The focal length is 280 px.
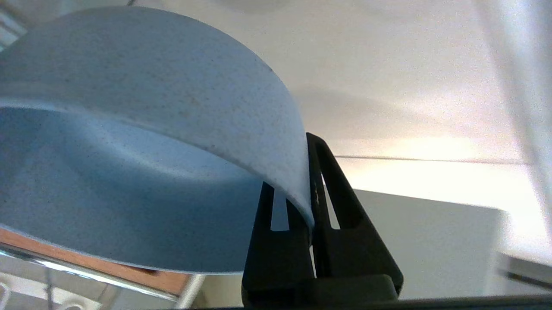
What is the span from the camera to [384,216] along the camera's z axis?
0.276m

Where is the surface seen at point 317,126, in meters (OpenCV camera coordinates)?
(0.059, -0.048, 0.408)

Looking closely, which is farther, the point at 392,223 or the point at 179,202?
the point at 392,223

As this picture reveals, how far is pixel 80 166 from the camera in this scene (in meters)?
0.147

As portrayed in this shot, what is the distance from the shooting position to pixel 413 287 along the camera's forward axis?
23.4 centimetres

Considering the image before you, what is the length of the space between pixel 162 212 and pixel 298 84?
0.779 feet

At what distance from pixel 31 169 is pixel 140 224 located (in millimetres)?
58

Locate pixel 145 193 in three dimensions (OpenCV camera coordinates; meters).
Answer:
(-0.078, 0.020, 0.166)

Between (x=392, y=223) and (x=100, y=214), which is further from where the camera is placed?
(x=392, y=223)

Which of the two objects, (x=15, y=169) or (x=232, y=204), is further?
(x=232, y=204)

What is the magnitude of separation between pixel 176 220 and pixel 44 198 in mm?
64

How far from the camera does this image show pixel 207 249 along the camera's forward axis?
16.0 centimetres

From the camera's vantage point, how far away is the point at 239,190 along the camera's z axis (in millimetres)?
171

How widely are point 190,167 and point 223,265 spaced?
61mm

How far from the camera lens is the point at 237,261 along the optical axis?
0.502ft

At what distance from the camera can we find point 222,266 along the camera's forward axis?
153 mm

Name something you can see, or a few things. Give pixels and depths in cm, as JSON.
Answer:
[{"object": "bowl", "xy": [129, 151], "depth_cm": 16.1}]

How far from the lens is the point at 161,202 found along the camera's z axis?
0.553 feet
